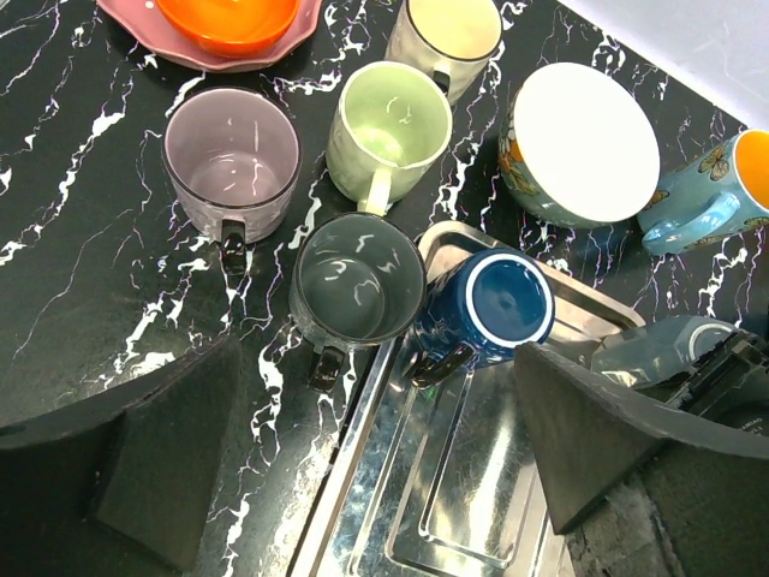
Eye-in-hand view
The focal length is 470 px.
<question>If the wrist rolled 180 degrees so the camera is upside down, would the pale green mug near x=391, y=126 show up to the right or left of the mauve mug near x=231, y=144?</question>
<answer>Left.</answer>
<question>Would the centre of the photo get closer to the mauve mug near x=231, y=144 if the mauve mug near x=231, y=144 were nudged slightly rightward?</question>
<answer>Yes.</answer>
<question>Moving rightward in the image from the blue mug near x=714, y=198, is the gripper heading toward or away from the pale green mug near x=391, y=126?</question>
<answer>Away from.</answer>
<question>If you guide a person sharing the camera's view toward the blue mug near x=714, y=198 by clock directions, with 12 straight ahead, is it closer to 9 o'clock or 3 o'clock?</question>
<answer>3 o'clock.</answer>
